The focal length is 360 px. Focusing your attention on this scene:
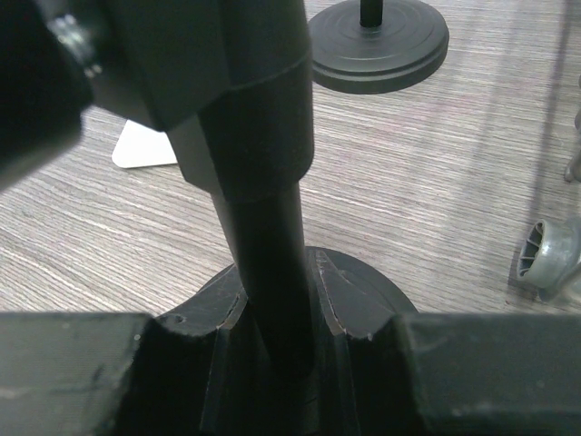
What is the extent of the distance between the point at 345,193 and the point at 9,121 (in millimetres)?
178

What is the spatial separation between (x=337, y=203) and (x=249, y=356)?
0.369ft

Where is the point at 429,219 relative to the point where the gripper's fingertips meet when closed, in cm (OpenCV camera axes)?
(7.5, -1.7, 3.5)

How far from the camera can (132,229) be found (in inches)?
8.29

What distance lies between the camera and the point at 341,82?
0.813 ft

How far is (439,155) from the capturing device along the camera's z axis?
8.17 inches

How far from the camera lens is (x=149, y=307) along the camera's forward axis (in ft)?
0.590

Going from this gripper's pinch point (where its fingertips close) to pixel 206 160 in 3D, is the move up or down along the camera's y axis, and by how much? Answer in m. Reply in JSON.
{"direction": "up", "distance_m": 0.028}

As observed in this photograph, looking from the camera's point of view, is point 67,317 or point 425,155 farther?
point 425,155

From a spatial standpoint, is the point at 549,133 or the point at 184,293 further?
the point at 549,133

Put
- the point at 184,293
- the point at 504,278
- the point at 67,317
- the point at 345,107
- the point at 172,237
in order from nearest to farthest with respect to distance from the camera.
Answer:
the point at 67,317 → the point at 504,278 → the point at 184,293 → the point at 172,237 → the point at 345,107

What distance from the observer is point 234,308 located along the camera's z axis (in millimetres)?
85

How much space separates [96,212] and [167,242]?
0.060 metres

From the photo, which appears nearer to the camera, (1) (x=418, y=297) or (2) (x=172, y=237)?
(1) (x=418, y=297)

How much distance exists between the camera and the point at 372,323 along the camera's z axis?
0.073 meters

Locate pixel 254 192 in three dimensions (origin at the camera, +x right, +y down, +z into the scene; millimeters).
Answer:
(-7, -5, 65)

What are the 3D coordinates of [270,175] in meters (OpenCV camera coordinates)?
(-0.004, -0.007, 0.064)

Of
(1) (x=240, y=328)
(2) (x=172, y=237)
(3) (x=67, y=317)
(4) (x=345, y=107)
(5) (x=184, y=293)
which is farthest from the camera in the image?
(4) (x=345, y=107)

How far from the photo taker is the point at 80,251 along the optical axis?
20.7 centimetres

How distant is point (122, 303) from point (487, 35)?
309 millimetres

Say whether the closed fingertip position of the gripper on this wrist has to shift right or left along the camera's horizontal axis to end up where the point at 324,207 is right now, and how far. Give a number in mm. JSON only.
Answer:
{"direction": "right", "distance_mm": 21}

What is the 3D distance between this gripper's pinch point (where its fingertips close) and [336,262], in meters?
0.026

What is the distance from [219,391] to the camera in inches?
2.46

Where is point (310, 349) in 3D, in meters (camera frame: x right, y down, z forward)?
(0.006, 0.043, 0.117)

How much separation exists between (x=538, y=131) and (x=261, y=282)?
0.672ft

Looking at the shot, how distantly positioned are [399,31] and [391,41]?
0.013 m

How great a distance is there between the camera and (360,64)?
0.800ft
